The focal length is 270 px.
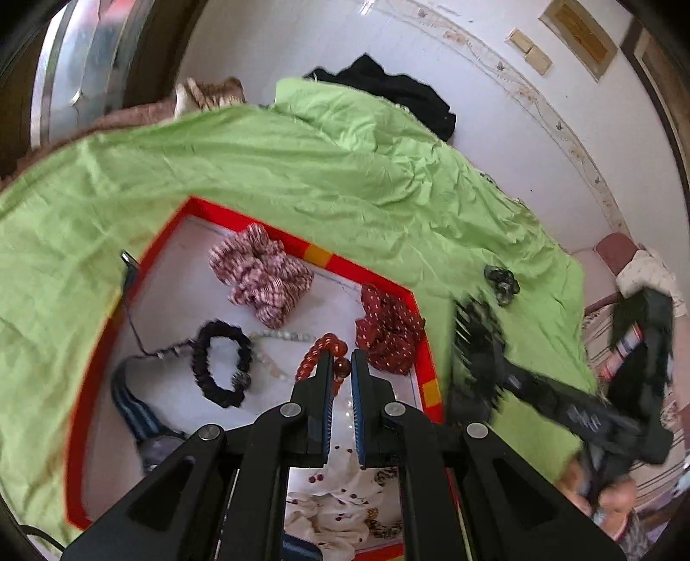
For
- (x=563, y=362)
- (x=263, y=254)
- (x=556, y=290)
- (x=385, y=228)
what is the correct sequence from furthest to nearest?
(x=556, y=290), (x=563, y=362), (x=385, y=228), (x=263, y=254)

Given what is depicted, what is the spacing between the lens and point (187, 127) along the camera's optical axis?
1.018 ft

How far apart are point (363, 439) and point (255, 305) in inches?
5.54

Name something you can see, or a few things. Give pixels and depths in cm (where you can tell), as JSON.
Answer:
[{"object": "dark blue striped band", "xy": [133, 409]}, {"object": "smooth white floor", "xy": [181, 276], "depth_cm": 18.2}]

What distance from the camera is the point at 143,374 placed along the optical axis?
4.91 inches

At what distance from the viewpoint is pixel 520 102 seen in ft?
1.84

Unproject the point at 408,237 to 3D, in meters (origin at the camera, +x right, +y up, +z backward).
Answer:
(0.121, 0.096, -0.477)

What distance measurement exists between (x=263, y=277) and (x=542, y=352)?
0.65 meters

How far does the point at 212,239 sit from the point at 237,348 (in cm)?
10.8

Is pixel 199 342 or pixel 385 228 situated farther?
pixel 385 228

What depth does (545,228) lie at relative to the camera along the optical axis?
83.3 centimetres

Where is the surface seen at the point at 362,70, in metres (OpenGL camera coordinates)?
(0.051, 0.565, -0.514)

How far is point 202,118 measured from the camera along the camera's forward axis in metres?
0.33

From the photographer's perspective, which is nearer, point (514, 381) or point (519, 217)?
point (514, 381)

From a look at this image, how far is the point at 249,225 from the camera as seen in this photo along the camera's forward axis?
0.23 metres

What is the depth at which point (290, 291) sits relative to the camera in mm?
209

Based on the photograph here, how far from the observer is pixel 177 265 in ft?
0.60

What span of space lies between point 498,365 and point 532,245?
0.64 m
